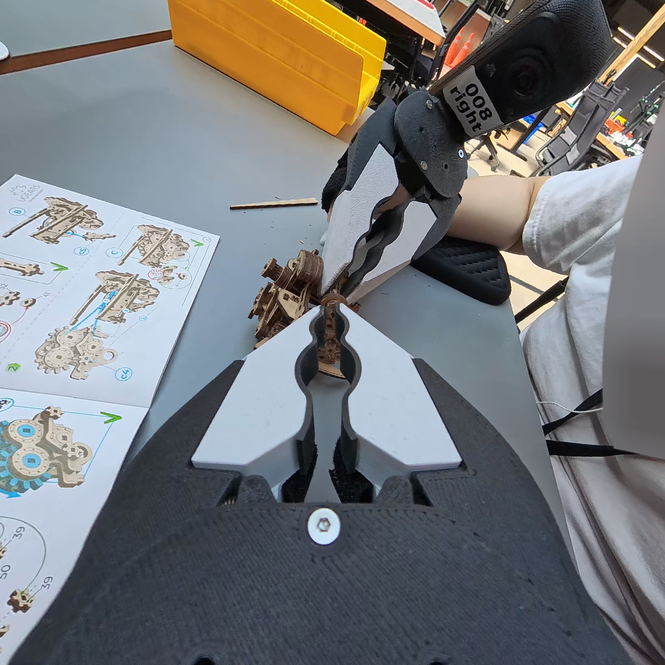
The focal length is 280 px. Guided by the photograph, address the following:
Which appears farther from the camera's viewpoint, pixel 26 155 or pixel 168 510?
pixel 26 155

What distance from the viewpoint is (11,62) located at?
0.266m

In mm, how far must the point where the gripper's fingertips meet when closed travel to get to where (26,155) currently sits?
273

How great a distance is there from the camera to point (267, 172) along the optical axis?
1.059 ft

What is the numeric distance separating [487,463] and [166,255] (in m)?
0.238

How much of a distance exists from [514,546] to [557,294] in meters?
1.018

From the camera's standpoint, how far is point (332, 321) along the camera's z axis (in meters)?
0.156

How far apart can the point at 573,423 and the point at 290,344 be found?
29.7cm

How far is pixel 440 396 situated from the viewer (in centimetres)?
8.2

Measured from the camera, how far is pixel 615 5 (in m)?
4.400

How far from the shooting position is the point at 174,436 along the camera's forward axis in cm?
7.1

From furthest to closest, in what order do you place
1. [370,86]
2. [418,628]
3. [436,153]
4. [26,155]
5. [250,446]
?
[370,86]
[26,155]
[436,153]
[250,446]
[418,628]

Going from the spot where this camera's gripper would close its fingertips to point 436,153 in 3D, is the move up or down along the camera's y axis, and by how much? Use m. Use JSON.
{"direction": "up", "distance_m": 0.109}

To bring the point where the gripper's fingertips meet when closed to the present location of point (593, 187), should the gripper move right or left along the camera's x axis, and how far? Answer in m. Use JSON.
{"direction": "right", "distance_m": 0.283}

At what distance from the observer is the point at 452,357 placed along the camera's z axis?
0.891 feet

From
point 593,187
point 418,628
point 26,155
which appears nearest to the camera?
point 418,628

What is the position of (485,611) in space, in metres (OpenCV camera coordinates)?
(0.022, 0.041, 0.041)

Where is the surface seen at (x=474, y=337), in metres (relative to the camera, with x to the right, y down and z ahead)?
(0.153, 0.005, 0.300)

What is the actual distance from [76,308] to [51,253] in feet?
0.159

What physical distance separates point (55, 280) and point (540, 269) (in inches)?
112.44

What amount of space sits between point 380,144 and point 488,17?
7.497 m

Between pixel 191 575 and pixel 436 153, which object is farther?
pixel 436 153

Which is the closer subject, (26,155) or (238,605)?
(238,605)

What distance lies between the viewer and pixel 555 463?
26.1 cm

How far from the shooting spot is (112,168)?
0.240 m

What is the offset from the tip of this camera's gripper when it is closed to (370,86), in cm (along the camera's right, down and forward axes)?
(6.6, -41.1, 33.0)

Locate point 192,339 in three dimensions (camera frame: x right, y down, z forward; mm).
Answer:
(-94, 5, 186)
